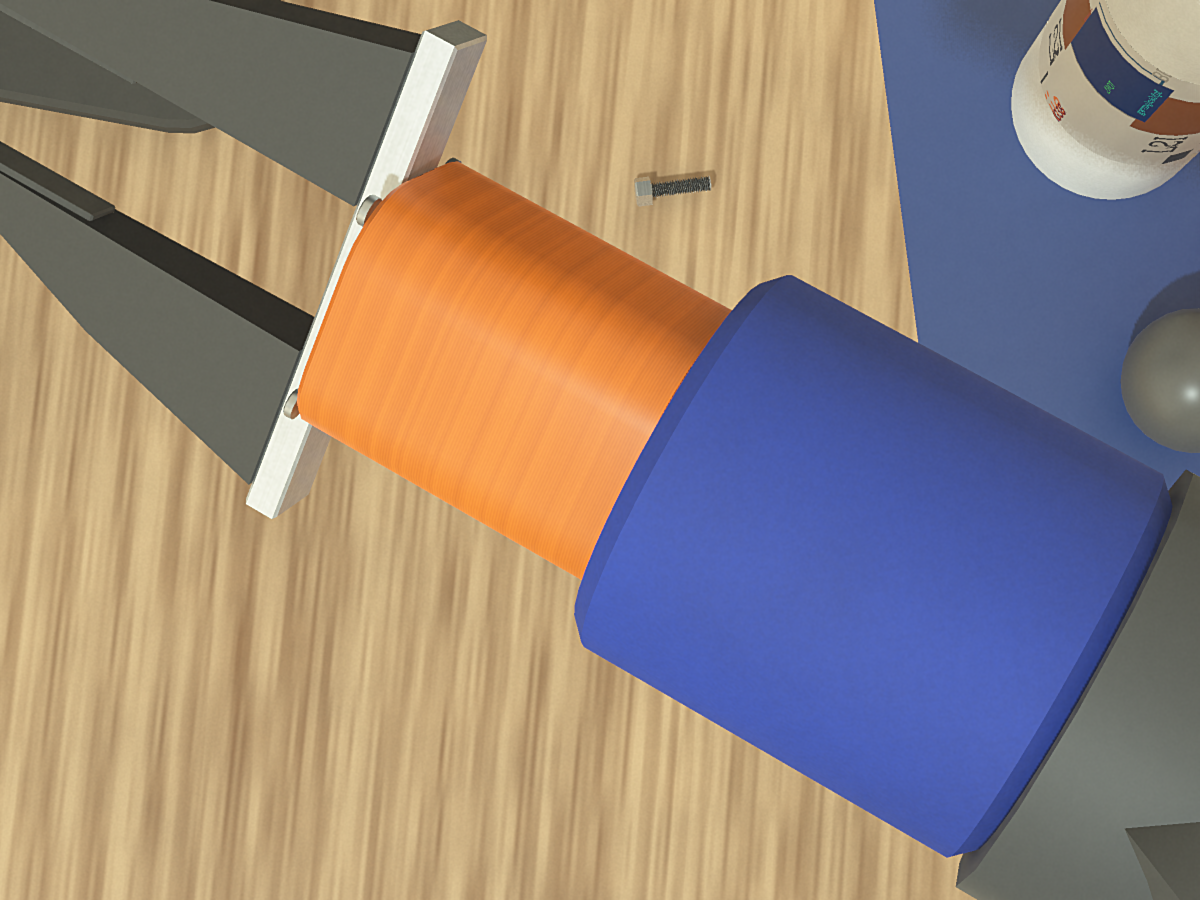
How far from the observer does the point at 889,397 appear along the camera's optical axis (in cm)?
28.9

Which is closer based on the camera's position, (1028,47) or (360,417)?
(360,417)

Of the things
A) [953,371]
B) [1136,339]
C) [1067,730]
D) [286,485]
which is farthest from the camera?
[1136,339]

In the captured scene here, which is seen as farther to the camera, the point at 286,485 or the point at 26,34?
the point at 26,34

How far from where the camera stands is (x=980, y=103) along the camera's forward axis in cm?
65.1

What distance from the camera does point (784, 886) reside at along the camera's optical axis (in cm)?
62.0

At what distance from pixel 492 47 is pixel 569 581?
0.17 metres

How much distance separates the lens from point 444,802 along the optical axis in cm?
62.2

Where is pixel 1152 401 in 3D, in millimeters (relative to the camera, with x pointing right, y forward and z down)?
(160, 605, -14)

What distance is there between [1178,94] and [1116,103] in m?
0.03

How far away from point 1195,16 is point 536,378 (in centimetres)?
27.2

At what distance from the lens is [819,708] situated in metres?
0.29

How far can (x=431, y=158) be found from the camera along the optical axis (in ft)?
1.04

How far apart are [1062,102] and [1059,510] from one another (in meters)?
0.34

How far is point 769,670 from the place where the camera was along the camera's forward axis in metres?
0.29

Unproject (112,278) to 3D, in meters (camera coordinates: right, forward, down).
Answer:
(-0.078, 0.336, -0.028)

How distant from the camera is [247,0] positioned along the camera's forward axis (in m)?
0.32
